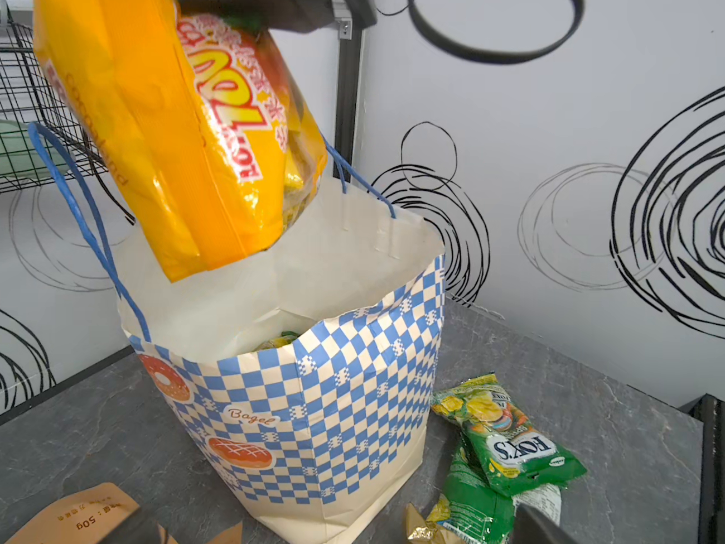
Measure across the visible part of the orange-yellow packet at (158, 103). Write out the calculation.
True span ≈ 8.9 cm
Edges: (94, 142), (270, 36)
Span in the image = √((270 - 94)² + (142 - 36)²) = 205 px
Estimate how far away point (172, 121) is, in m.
0.14
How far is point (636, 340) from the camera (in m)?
0.60
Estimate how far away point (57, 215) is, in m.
0.47
